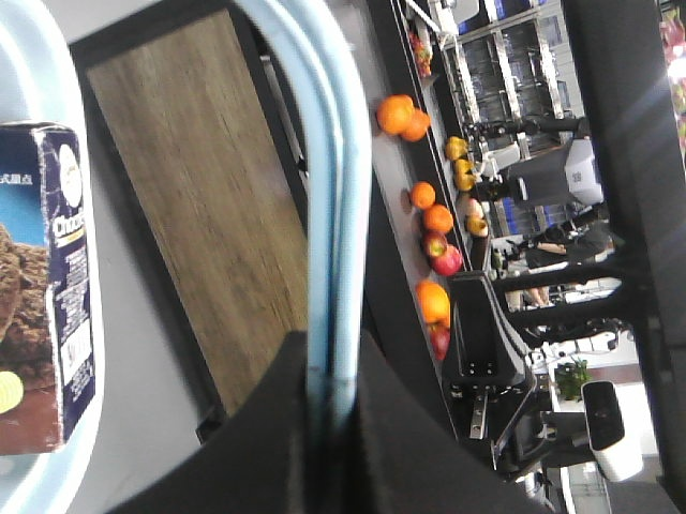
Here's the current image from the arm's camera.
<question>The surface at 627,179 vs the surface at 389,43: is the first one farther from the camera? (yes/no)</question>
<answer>No.</answer>
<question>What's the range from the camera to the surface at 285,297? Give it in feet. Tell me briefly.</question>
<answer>Roughly 4 feet.</answer>
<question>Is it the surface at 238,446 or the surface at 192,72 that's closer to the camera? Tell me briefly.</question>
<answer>The surface at 238,446, I think.</answer>
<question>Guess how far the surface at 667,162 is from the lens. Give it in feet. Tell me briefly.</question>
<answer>Maybe 4 feet.</answer>
